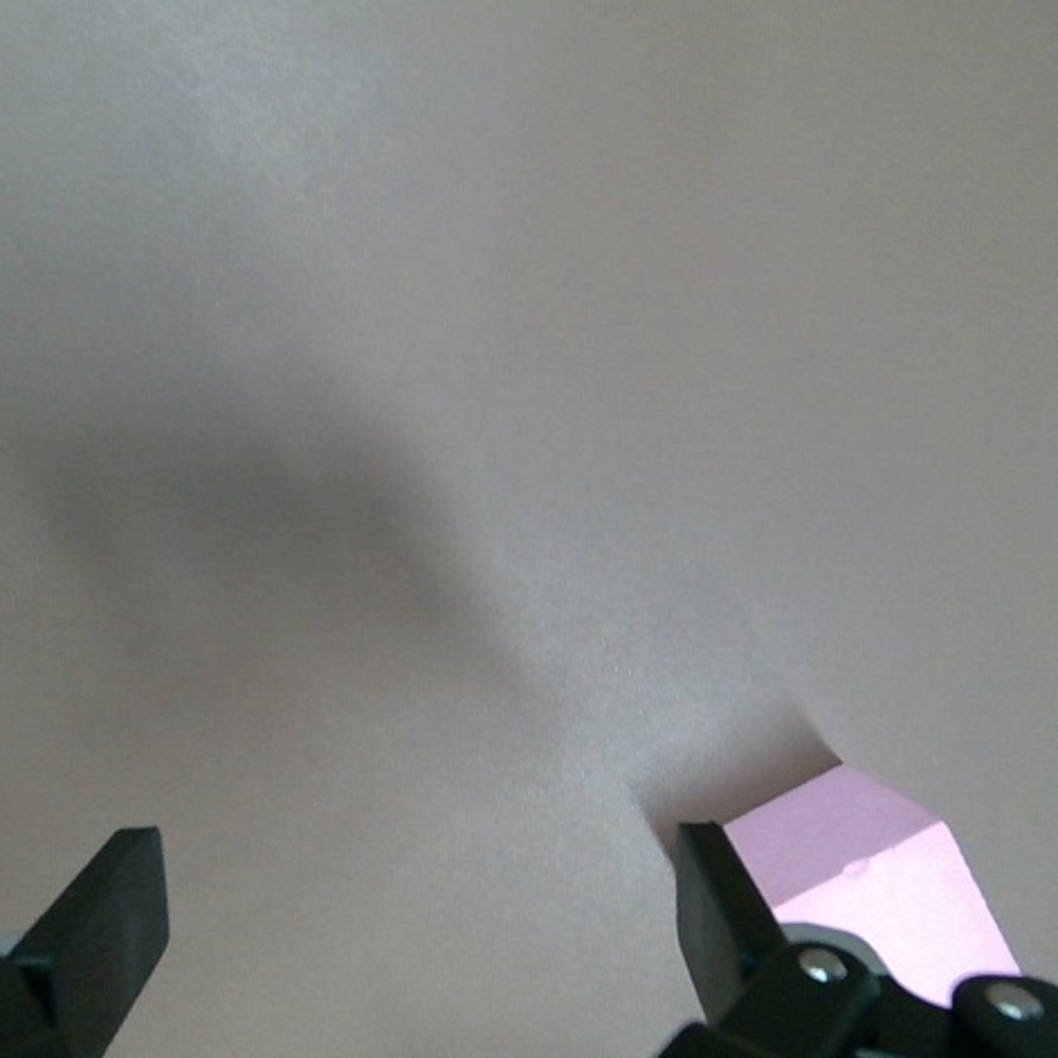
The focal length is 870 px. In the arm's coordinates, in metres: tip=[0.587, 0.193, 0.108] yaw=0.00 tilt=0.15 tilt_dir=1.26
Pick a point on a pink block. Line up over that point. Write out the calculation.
Pink block: at (841, 854)
Where the gripper would land: (426, 719)
Offset right in the picture ≈ 0.114 m
Offset up in the picture ≈ -0.031 m
Picture right, in the arm's axes = (cos(yaw), sin(yaw)) = (cos(0.00), sin(0.00)) = (1.000, 0.000)
Picture up, in the arm's axes = (-sin(yaw), cos(yaw)) = (0.000, 1.000)
Move = offset right * picture right + offset up * picture up = 0.114 * (1.000, 0.000) + (-0.031) * (0.000, 1.000) = (0.114, -0.031) m
New position = tip + move = (0.587, 0.193) + (0.114, -0.031) = (0.701, 0.162) m
Length of the move = sqrt(0.114^2 + (-0.031)^2) = 0.118 m
Lined up to begin with (within 0.02 m)? 0.118 >= 0.02, so no
